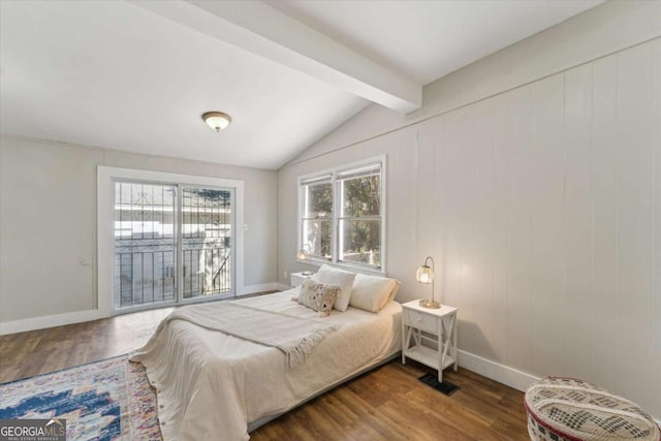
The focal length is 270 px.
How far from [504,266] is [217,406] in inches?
95.4

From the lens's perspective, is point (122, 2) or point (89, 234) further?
point (89, 234)

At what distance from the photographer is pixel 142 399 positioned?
7.02 feet

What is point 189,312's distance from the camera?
2643mm

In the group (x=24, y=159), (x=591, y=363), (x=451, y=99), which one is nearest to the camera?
(x=591, y=363)

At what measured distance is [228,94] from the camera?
3156 mm

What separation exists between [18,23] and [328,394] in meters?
3.75

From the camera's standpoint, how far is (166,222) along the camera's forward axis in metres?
4.65

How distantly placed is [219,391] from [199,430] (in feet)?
0.65

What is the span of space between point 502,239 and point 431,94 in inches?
65.3

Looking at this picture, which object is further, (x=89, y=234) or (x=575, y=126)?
(x=89, y=234)

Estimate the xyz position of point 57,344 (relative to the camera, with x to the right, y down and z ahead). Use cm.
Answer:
(-313, 142, 315)

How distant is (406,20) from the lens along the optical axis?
213 cm

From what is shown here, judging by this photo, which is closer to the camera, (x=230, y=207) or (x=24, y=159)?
(x=24, y=159)

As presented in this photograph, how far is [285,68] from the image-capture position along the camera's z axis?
9.39ft

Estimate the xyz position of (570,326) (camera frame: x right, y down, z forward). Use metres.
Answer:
(1.79, 0.79, 2.05)

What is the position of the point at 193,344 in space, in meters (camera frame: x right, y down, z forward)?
(-0.99, 0.90, 1.99)

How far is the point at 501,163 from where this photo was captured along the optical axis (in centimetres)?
241

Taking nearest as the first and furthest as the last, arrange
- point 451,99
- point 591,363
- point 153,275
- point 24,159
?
point 591,363 < point 451,99 < point 24,159 < point 153,275

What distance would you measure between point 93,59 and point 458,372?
4415 mm

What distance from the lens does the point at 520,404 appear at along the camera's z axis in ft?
6.90

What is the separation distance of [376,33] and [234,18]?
1121mm

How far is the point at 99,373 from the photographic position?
2523mm
